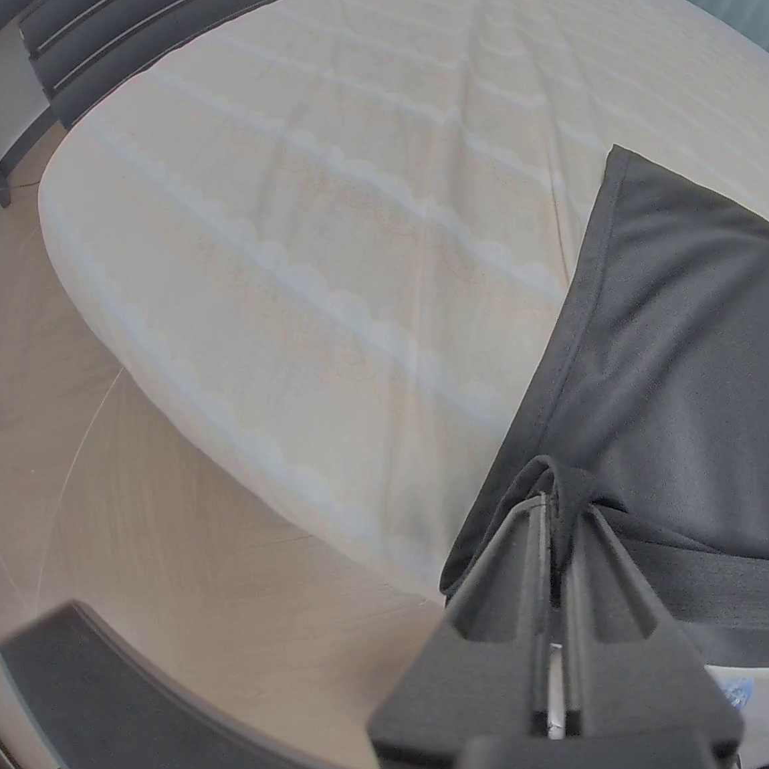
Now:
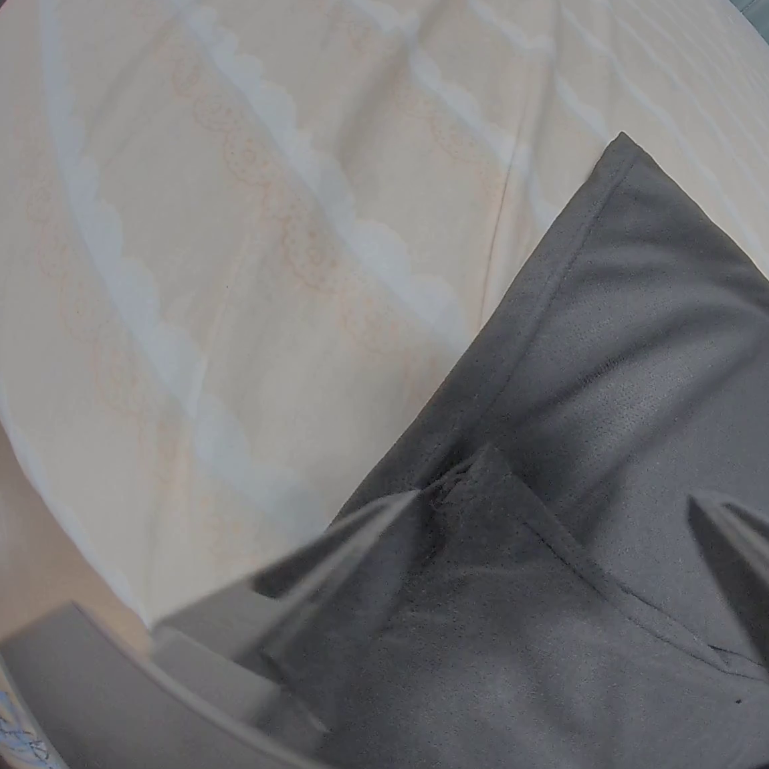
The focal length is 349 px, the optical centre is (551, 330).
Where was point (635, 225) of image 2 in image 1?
[643, 202]
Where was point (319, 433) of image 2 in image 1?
[495, 360]
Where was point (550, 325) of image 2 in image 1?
[610, 274]
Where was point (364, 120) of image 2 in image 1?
[456, 183]
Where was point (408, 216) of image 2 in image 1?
[505, 232]
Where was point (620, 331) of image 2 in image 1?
[654, 269]
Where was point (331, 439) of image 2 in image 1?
[503, 362]
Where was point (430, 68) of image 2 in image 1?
[477, 140]
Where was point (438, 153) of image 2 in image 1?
[507, 192]
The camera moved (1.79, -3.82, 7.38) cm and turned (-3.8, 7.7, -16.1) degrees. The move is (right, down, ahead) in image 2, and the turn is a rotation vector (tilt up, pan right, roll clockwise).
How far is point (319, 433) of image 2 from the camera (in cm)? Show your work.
In image 1: (495, 360)
Lens distortion: too large to triangulate
Depth by eye ~ 8.9 cm
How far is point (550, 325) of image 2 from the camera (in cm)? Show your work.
In image 1: (610, 274)
Lens distortion: small
With the camera's turn undone = (610, 274) rotated by (3.8, -7.7, 16.1) degrees = (580, 263)
Disparity in y = 263 - 325 = -62 px
Pixels from centre = 263 - 330 = -67 px
Depth = (focal length * move down - pixels from centre * move ahead) / disparity = (349 * (-3.82) - (-67) * 7.38) / (-62) = (-1333.18 - (-494.46)) / (-62) = -838.72 / (-62) = 13.5 cm
